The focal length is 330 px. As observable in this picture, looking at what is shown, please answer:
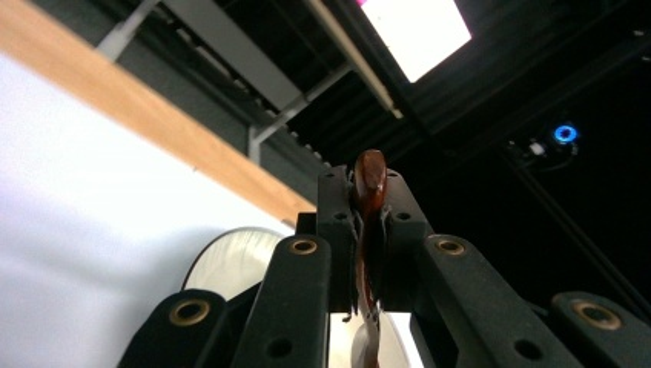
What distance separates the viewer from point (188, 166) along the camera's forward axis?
0.894ft

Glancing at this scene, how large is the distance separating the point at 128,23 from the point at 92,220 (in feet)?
4.76

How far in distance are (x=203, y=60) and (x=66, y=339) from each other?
2.02 m

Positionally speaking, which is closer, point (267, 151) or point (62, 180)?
point (62, 180)

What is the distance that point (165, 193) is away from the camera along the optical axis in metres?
0.23

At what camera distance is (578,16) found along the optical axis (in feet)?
5.96

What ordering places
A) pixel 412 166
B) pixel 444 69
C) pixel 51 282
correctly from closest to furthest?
1. pixel 51 282
2. pixel 412 166
3. pixel 444 69

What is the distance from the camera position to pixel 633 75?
3.846 ft

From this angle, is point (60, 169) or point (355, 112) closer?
point (60, 169)

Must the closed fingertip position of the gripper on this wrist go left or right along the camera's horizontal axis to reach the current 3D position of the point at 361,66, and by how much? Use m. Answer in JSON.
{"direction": "right", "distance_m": 0.114}

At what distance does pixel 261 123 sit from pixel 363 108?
77.2cm

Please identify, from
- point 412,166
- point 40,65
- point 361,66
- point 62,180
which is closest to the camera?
point 62,180

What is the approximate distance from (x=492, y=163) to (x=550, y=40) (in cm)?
112.5

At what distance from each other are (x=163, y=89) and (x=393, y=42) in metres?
1.08

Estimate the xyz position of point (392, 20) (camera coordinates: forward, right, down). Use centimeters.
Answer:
(150.1, 30.2, -74.2)

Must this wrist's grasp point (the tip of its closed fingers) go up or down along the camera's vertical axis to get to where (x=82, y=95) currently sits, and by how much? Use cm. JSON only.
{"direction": "up", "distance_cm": 7.2}

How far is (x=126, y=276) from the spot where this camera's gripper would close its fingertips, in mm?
138

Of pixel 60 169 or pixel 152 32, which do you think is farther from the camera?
pixel 152 32

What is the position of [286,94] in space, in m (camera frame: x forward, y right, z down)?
(1.747, -0.205, -0.473)

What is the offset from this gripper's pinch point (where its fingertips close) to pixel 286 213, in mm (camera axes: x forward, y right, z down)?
(291, -57, 28)

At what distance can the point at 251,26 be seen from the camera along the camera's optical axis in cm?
173.0

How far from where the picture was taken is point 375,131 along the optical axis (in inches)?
102.99

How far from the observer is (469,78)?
6.645ft

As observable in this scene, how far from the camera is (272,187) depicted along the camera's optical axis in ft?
1.36

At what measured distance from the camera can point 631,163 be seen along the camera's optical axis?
110.6cm

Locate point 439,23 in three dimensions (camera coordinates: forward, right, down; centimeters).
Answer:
(153.5, 52.9, -74.6)

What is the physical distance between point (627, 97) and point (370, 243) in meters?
1.57
